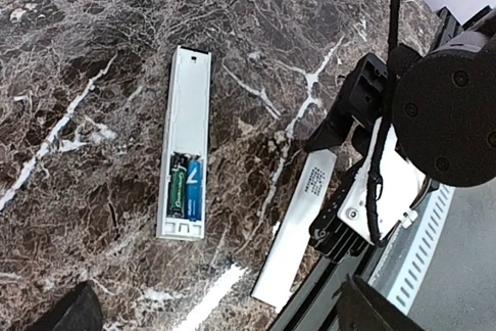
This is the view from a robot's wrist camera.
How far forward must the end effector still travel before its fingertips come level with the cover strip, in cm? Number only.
14.2

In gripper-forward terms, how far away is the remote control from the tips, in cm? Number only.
16.1

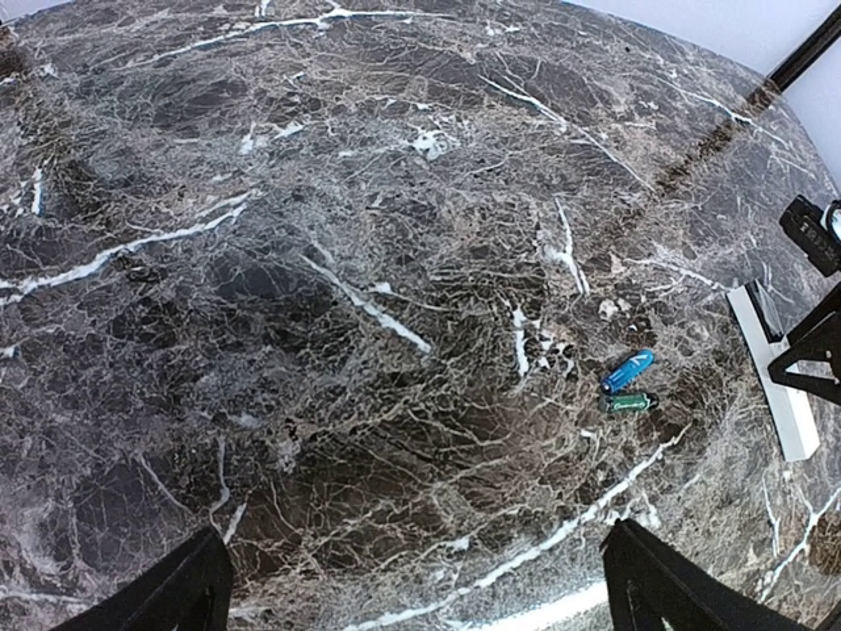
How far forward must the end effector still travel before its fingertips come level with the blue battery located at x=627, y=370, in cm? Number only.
15.2

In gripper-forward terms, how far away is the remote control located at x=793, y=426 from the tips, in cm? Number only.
14.3

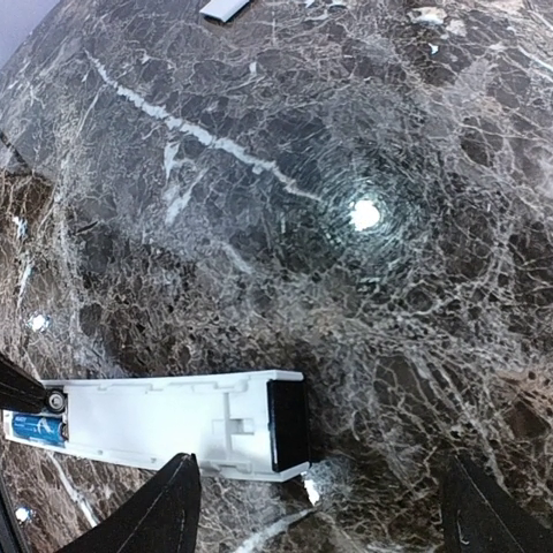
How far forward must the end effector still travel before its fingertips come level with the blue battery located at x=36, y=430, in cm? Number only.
2.3

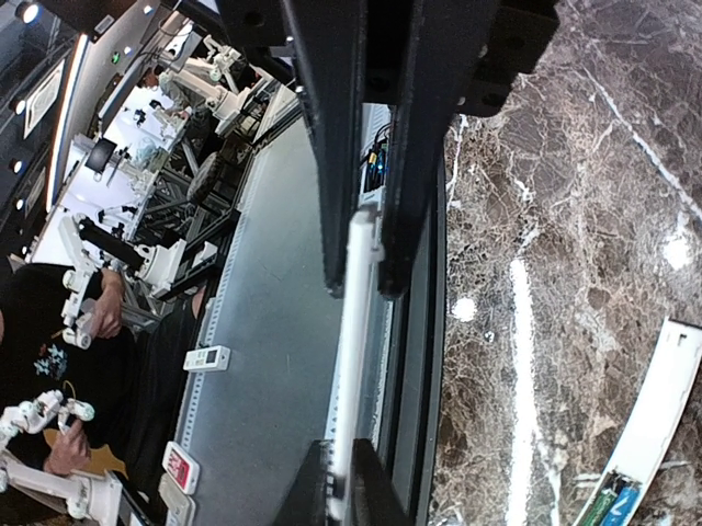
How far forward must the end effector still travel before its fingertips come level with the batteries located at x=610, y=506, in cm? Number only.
0.5

